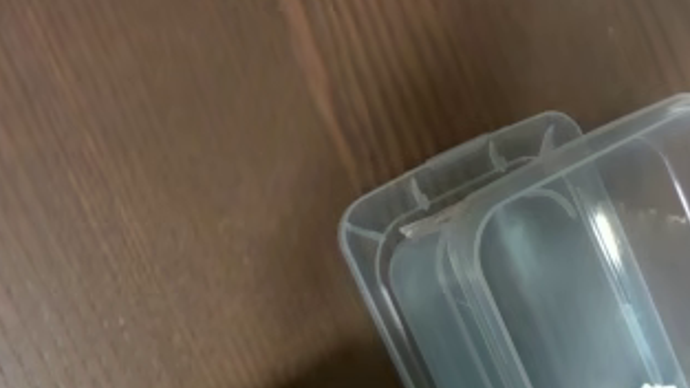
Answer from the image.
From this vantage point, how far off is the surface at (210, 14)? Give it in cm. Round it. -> 32 cm.
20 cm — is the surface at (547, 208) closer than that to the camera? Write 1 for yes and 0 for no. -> 0
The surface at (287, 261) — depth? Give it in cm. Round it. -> 31 cm.
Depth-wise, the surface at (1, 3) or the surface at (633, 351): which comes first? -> The surface at (1, 3).
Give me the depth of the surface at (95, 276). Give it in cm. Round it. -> 29 cm.
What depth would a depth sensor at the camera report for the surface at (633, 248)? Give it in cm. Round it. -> 36 cm.
